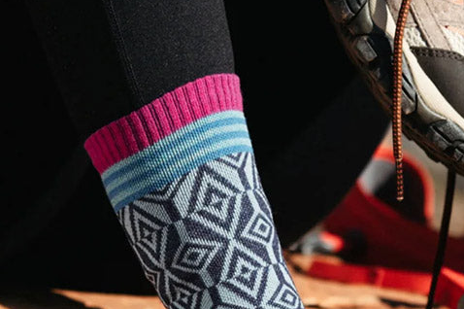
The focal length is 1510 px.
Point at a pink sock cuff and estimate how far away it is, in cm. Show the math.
Pixel: (162, 119)
Edge pixels: (88, 154), (239, 82)
Size in pixels = sqrt((239 - 88)^2 + (154 - 82)^2) = 167 px
Physical size: about 8.5 cm
Distance = focal length * physical size / size in pixels = 1510 * 8.5 / 167 = 76.9 cm
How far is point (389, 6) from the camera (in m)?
0.792
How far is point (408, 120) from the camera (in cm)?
78.2
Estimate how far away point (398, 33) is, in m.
0.777
